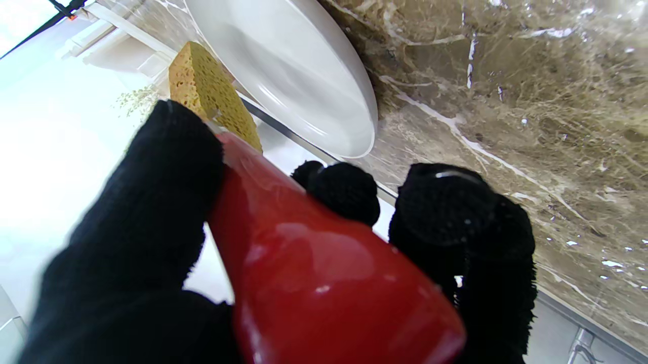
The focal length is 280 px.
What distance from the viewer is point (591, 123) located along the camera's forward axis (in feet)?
0.516

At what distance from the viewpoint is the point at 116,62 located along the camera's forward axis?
2.578ft

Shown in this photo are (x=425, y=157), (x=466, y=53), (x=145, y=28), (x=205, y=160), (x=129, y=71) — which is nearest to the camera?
(x=205, y=160)

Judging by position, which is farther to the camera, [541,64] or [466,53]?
[466,53]

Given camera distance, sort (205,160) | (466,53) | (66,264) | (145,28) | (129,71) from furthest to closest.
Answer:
(129,71) > (145,28) > (466,53) > (205,160) > (66,264)

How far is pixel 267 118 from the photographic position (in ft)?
2.064

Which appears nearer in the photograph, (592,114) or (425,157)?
(592,114)

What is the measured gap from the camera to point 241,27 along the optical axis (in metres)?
0.300

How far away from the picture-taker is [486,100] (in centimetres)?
19.3

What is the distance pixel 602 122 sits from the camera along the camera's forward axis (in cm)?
15.3

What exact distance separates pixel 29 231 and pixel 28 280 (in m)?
0.117

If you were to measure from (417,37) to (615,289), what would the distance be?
0.332m

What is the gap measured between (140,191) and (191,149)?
0.016 m

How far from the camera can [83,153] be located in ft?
2.286

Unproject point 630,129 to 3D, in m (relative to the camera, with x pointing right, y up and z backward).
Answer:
(0.165, 0.031, -0.147)

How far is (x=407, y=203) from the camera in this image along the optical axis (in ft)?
0.230

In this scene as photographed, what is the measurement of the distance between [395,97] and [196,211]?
0.229 meters

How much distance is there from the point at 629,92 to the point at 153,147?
206 millimetres

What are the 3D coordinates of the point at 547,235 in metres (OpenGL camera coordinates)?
(0.227, -0.050, -0.282)

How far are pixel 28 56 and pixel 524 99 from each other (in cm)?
125.6

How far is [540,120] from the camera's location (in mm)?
177

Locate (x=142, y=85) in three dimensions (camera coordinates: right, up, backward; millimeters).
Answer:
(-507, 280, -753)

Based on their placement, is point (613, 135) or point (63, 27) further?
point (63, 27)
